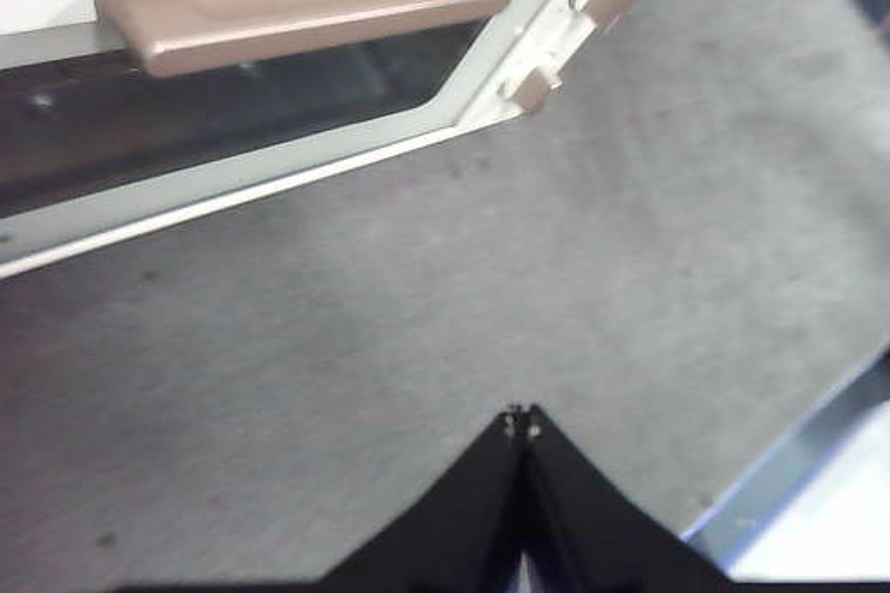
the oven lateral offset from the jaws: Left 0.07 m
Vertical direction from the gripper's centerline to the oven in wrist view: Up
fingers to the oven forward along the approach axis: 0.13 m
